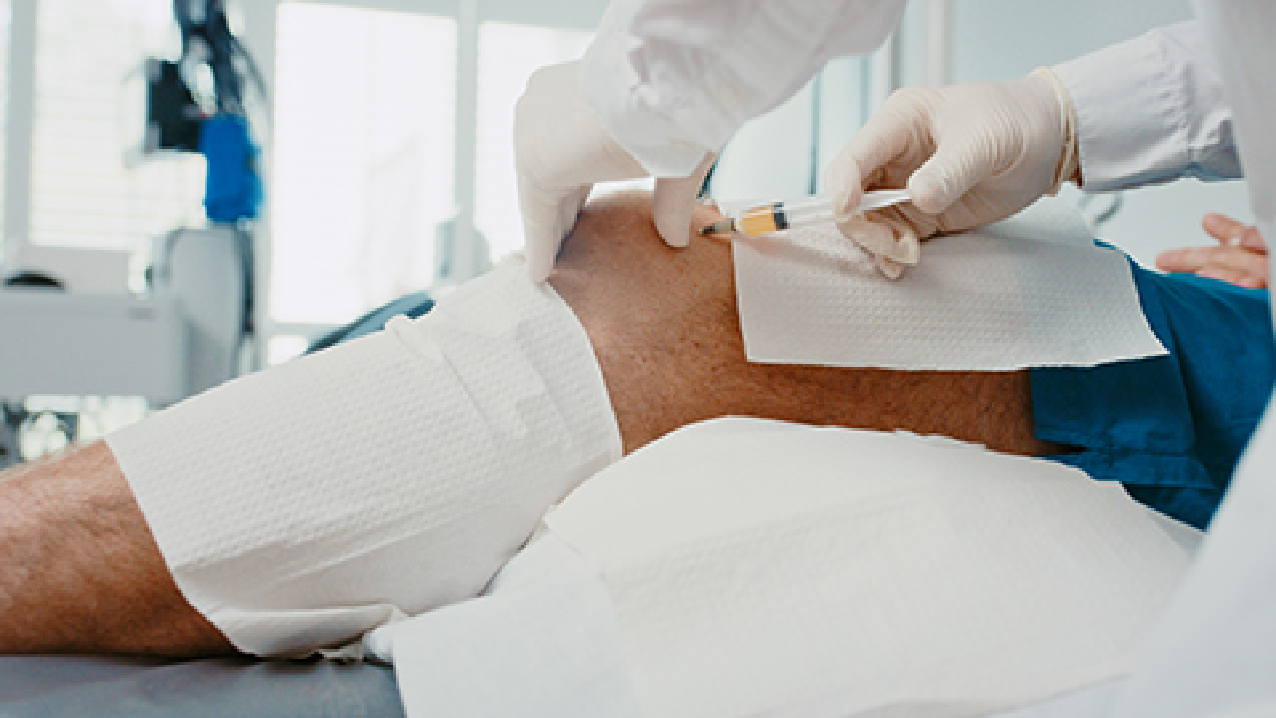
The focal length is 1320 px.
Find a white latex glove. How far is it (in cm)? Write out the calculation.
Pixel: (953, 160)
Opposite edges: (836, 214), (1069, 110)
Apparent size = sqrt((1069 - 836)^2 + (214 - 110)^2) = 255 px
Physical size ≈ 13.8 cm
Distance = focal length * physical size / apparent size = 1320 * 13.8 / 255 = 71.4 cm
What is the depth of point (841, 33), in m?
0.54
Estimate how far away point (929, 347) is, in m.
0.67
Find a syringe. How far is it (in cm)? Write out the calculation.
Pixel: (798, 214)
Opposite edges: (700, 230), (907, 195)
Apparent size = sqrt((907 - 700)^2 + (230 - 195)^2) = 210 px
Physical size ≈ 10.5 cm
Distance = focal length * physical size / apparent size = 1320 * 10.5 / 210 = 66.0 cm
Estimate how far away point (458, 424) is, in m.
0.59
